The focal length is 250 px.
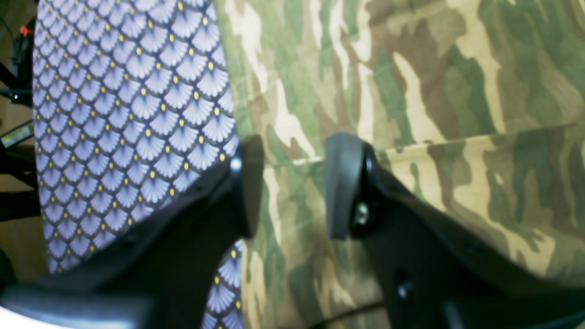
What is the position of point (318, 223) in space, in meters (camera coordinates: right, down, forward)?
(0.016, 0.042, 0.185)

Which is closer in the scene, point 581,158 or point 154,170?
point 581,158

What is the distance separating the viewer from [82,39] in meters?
0.317

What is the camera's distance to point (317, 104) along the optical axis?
0.190 metres

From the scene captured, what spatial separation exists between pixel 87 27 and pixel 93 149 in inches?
6.34

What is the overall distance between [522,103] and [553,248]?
0.282 feet

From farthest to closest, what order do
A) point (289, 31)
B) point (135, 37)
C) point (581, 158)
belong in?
point (135, 37) → point (289, 31) → point (581, 158)

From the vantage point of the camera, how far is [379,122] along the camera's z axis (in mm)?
175

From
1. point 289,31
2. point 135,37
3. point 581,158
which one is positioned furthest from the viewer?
point 135,37

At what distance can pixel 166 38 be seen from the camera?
10.09 inches

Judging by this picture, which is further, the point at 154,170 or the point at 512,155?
the point at 154,170

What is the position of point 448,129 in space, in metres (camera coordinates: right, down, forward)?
(0.099, -0.025, 0.162)

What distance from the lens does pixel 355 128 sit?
181 millimetres

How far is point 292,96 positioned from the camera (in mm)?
197

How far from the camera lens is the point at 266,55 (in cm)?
20.5

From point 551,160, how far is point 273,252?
18.8cm

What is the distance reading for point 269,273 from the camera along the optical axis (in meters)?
0.191

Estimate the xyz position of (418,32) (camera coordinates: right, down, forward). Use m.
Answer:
(0.084, -0.093, 0.169)

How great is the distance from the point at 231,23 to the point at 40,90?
341mm

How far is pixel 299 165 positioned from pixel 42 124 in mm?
398

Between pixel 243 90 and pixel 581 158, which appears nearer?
pixel 581 158

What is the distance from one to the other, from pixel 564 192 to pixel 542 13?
0.359 ft

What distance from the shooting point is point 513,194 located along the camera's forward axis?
14.7 centimetres
